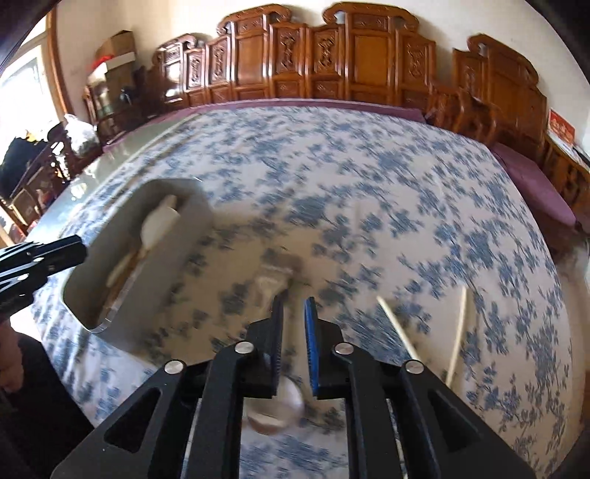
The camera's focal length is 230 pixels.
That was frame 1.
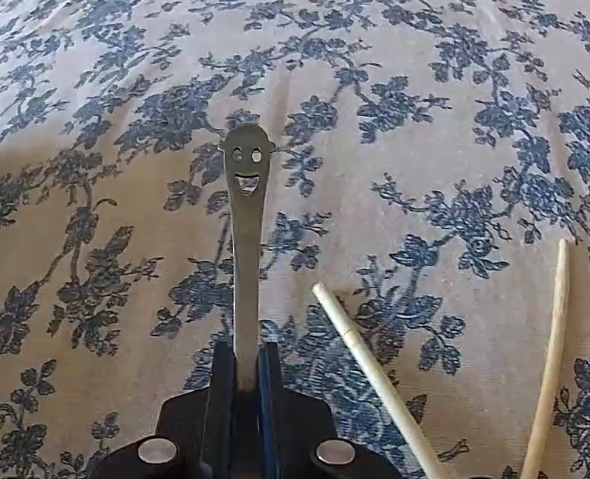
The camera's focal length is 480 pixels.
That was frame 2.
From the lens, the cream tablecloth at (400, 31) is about twenty-seven centimetres away.
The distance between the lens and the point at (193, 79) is twenty-seven centimetres.
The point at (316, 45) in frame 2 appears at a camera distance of twenty-seven centimetres.
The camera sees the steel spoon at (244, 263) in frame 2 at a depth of thirteen centimetres.
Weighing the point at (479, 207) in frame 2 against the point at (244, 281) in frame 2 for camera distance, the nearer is the point at (244, 281) in frame 2.
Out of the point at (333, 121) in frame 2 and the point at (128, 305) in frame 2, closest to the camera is the point at (128, 305) in frame 2.
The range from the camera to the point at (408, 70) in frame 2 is twenty-five centimetres.
